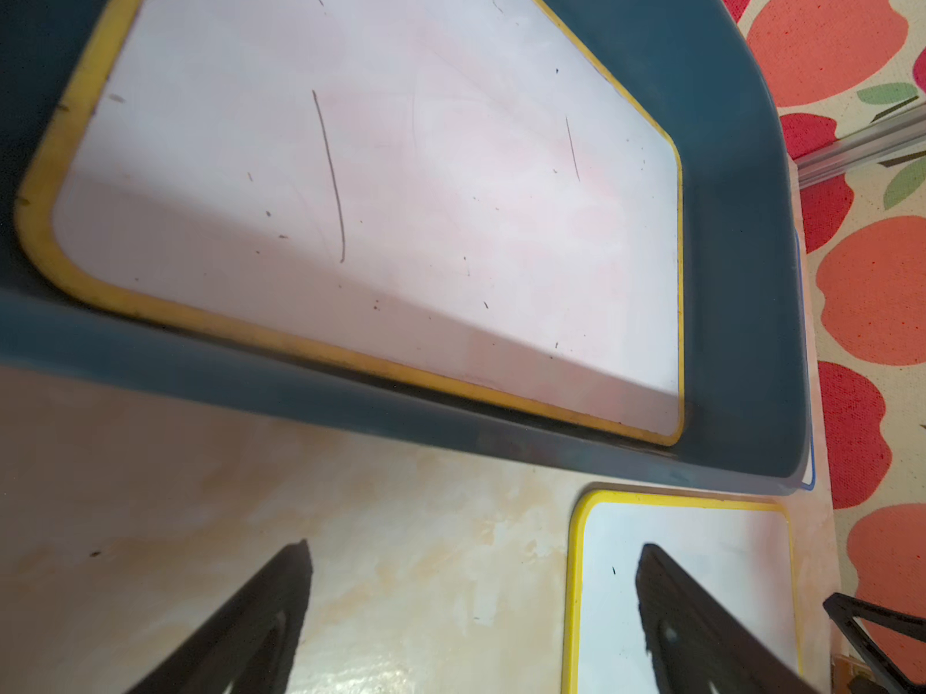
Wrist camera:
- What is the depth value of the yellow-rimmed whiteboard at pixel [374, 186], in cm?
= 14.3
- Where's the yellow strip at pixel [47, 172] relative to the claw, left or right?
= left
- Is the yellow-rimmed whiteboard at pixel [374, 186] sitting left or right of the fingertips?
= left
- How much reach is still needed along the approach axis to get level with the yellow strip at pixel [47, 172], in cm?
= 3.7
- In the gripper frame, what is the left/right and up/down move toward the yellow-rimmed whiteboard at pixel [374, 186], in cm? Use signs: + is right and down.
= -3.7, -7.1
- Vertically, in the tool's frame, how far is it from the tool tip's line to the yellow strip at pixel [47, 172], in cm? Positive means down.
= -8.0
